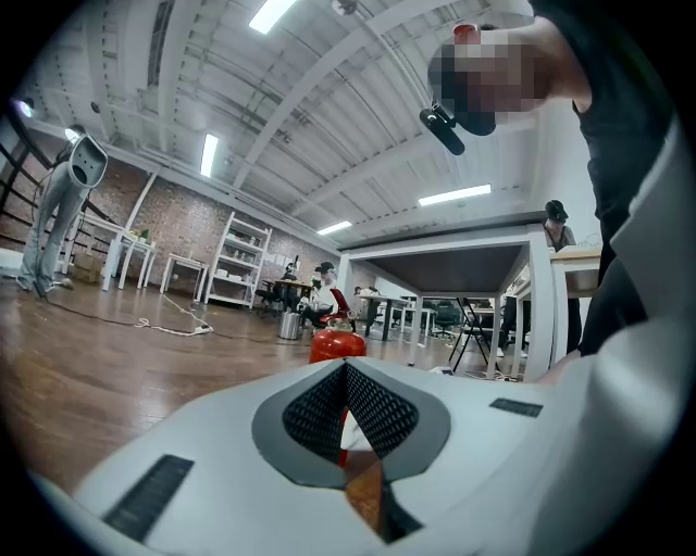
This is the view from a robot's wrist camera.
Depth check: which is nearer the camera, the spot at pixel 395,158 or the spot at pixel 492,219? the spot at pixel 492,219
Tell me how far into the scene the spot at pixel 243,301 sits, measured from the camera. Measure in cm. about 331 cm
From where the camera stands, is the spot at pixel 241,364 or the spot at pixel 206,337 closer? the spot at pixel 241,364
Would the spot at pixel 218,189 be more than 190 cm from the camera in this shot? yes
